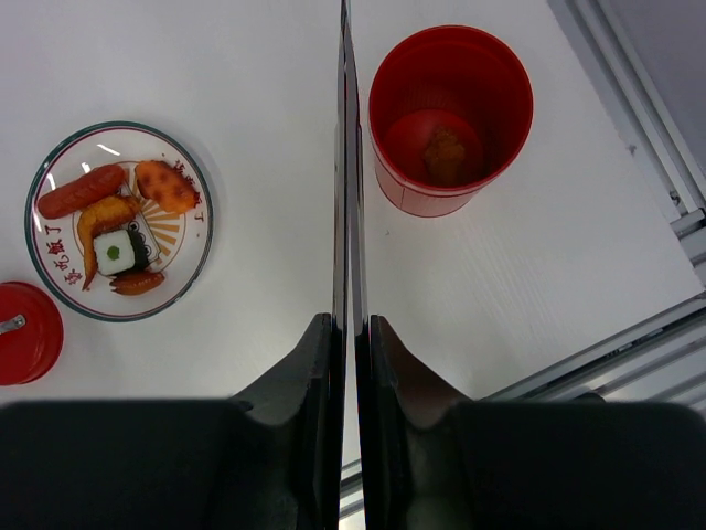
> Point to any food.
(114, 252)
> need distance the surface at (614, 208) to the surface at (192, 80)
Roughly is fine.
44 cm
